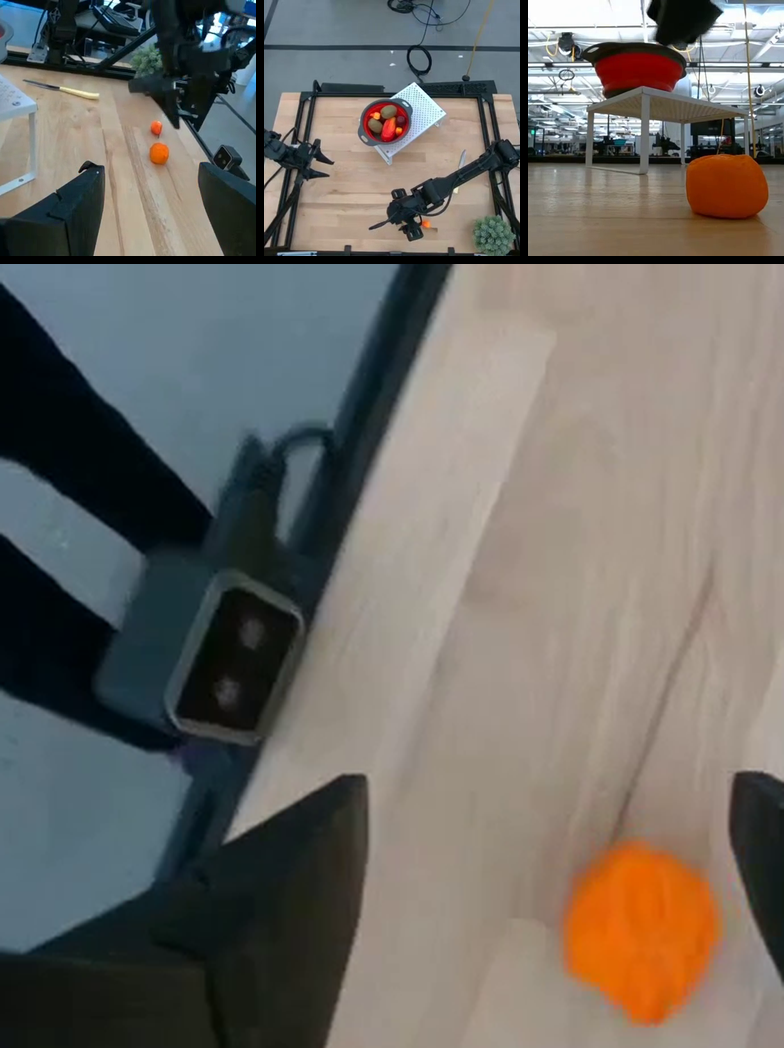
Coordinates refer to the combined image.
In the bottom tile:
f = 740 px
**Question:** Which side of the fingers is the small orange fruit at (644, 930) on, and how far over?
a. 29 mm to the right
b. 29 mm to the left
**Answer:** a

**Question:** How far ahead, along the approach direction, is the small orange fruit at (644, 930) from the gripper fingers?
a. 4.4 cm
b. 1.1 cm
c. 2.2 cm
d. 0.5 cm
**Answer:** a

